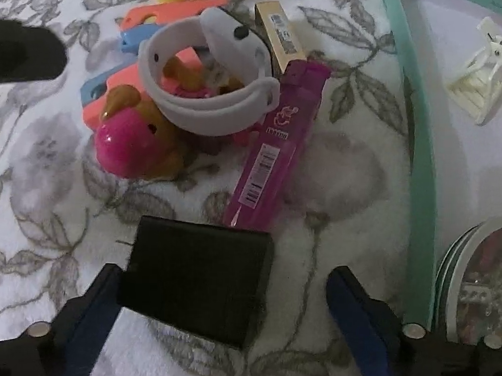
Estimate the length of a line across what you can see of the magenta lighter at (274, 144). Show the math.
True span: about 1.9 cm
Edge pixels: (256, 137), (299, 154)
Span in the image = sqrt((299 - 256)^2 + (154 - 137)^2) = 46 px
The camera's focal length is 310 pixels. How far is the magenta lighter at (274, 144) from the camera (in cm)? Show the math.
Distance = focal length * true span / span in the image = 310 * 1.9 / 46 = 12.8 cm
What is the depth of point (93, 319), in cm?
8.1
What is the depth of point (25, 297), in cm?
13.5
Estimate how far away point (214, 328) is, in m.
0.10
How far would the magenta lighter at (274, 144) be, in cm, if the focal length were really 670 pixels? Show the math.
Distance = focal length * true span / span in the image = 670 * 1.9 / 46 = 27.7 cm
